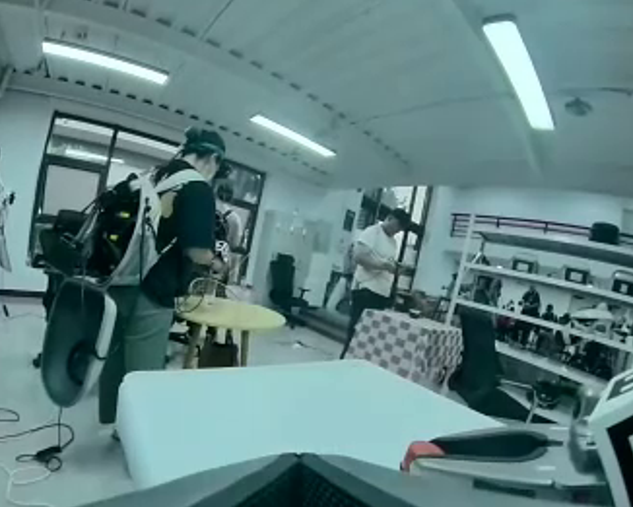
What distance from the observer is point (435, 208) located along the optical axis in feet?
20.625

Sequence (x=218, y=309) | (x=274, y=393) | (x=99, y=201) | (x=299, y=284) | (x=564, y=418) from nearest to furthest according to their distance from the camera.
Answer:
(x=274, y=393) → (x=99, y=201) → (x=218, y=309) → (x=564, y=418) → (x=299, y=284)

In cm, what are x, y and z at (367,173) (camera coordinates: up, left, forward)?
(142.4, -90.6, 523.8)

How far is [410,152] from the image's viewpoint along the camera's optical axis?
414.5cm

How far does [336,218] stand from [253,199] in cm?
177.8

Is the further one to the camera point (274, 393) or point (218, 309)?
point (218, 309)

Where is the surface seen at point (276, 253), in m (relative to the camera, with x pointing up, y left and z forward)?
(0.010, 0.690, 5.104)

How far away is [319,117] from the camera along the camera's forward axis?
11.451ft

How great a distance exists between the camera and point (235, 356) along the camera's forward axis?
1.465 m

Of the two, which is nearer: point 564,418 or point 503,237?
point 564,418

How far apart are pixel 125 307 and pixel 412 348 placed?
72.98 inches

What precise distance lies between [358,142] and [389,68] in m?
1.557

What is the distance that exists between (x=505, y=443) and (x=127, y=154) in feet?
16.747

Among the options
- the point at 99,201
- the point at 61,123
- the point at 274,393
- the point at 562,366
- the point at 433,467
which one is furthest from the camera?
the point at 61,123

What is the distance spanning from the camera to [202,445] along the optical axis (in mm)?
284

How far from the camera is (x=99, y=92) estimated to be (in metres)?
3.362

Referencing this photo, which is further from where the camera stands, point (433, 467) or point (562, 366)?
point (562, 366)

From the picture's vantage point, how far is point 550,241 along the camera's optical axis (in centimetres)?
267.3

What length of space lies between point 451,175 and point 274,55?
2.949m

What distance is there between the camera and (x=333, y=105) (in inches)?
134.53

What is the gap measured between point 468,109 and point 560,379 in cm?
311.5

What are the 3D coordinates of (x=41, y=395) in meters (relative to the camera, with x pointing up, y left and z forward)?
(-0.857, 1.859, 1.348)

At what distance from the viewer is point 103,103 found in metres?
3.428
